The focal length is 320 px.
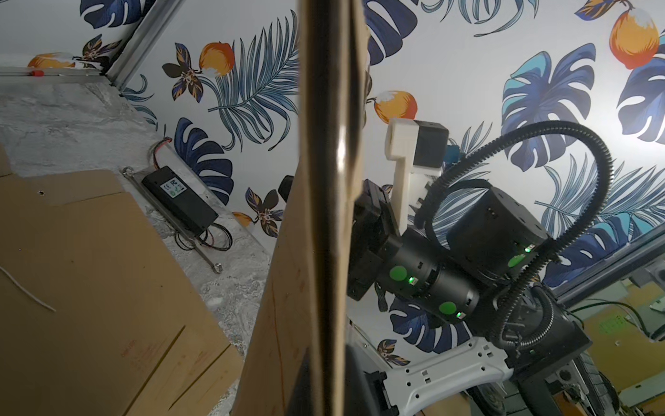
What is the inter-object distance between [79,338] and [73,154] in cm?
28.4

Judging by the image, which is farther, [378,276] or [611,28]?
[611,28]

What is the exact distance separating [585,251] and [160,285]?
0.83 meters

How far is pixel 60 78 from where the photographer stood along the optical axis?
574 millimetres

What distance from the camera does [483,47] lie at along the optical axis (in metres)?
0.60

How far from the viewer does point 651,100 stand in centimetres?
58.4

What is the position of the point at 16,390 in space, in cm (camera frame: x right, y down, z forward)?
(-30.4, 16.3, 32.2)

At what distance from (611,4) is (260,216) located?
2.667 ft

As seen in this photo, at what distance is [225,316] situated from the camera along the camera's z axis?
1.869 feet

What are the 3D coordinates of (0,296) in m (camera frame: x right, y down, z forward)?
(-0.352, 0.086, 0.347)

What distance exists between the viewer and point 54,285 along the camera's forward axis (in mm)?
391

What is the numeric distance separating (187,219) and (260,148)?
0.775 feet

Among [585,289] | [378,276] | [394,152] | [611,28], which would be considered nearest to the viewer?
[394,152]

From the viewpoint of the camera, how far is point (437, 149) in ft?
0.91

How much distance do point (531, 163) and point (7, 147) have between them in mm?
889

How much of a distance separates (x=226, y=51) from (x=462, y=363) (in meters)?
0.73

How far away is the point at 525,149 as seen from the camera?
65.1cm

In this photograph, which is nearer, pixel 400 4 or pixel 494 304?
pixel 494 304

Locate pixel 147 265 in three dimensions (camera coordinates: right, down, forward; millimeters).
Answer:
(-285, 80, 501)

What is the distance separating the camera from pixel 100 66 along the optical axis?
713mm

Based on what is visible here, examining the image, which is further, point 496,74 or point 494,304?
point 496,74

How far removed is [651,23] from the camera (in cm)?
54.5

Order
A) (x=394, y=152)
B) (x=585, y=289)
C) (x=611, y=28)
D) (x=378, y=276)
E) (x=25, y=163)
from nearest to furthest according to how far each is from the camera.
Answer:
(x=394, y=152) < (x=378, y=276) < (x=25, y=163) < (x=611, y=28) < (x=585, y=289)
